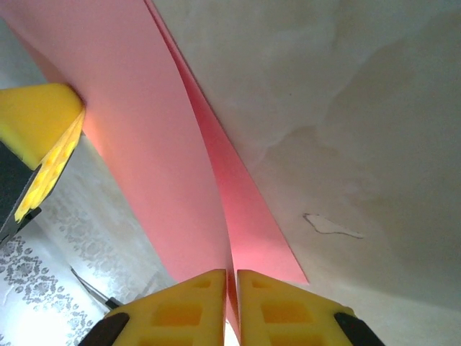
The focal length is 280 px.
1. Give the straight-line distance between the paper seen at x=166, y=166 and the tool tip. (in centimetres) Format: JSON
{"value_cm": 5.4}
